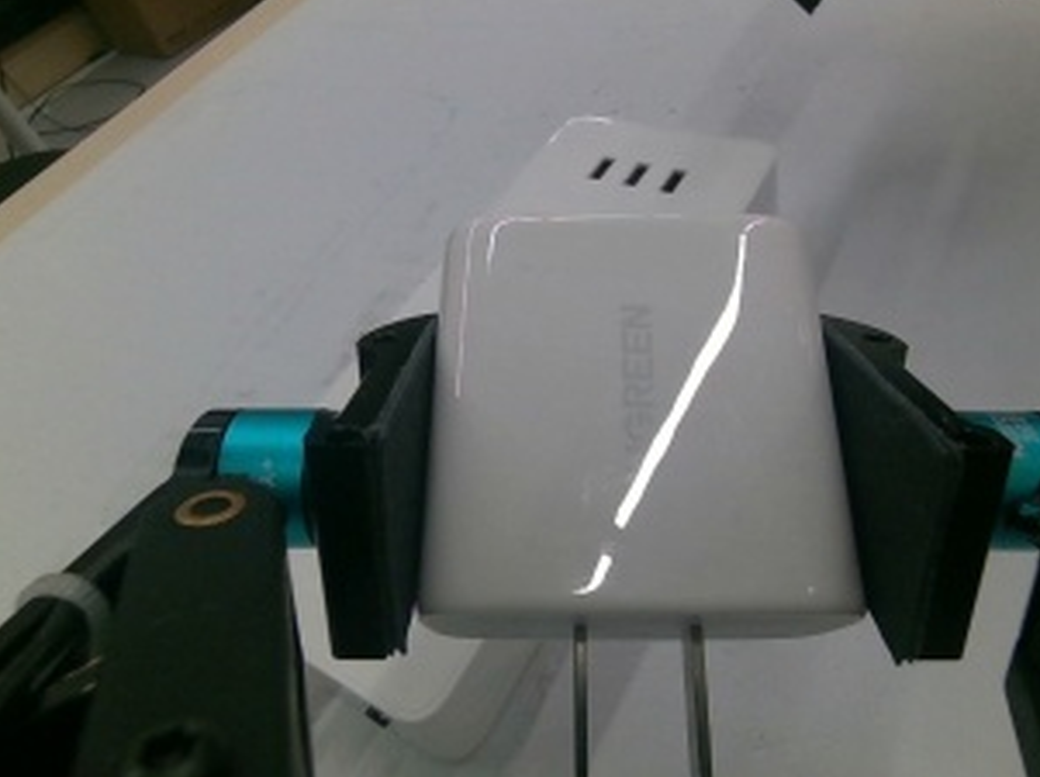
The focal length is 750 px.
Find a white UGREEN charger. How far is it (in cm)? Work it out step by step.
Location: (640, 516)
Edge pixels: (437, 379), (827, 379)
Size in pixels = 827 − 437 = 390 px
Actual size ≈ 4.9 cm
Distance = focal length × actual size / size in pixels = 750 × 4.9 / 390 = 9.4 cm
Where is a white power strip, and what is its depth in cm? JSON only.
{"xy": [613, 167], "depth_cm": 26.9}
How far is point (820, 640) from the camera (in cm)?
18.0
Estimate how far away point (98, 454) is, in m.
0.269
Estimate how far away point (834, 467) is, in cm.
8.9
